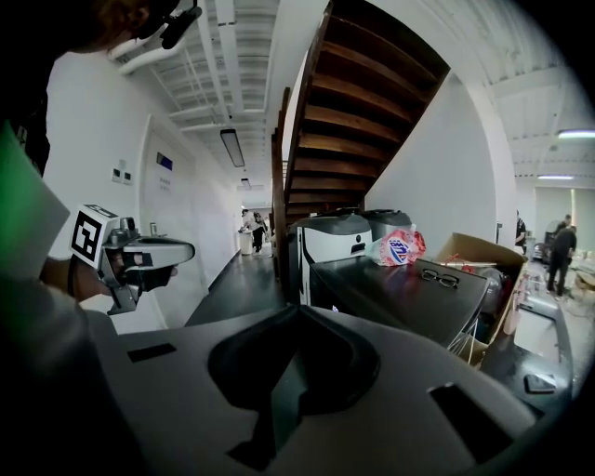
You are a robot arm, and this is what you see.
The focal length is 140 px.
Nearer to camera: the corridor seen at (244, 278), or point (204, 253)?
Point (204, 253)
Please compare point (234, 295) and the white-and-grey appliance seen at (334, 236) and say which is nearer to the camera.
The white-and-grey appliance seen at (334, 236)
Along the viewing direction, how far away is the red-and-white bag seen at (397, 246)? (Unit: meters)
About 0.55m
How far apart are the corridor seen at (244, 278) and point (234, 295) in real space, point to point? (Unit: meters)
About 0.66m
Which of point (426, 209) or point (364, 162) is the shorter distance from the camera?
Point (426, 209)
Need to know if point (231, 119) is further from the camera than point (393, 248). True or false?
True
